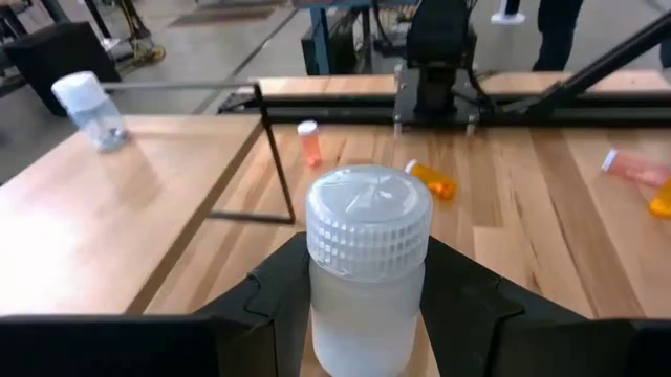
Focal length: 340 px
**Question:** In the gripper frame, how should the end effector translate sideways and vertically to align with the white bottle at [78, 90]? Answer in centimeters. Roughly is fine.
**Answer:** Aligning the claw with the white bottle at [78, 90] in the tool frame takes 23 cm to the left and 4 cm up.

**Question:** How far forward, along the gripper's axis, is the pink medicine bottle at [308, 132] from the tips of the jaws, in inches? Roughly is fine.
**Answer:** The pink medicine bottle at [308, 132] is 15 in ahead.

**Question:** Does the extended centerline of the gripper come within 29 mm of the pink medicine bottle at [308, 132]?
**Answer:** No

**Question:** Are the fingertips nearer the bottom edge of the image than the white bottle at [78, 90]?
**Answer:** Yes.

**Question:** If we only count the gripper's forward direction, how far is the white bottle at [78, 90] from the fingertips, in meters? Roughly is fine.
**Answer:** 0.20 m ahead.

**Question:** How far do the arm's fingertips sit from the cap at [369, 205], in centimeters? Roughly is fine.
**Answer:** Around 3 cm, I'd say.

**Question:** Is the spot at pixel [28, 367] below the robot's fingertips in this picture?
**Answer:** Yes.

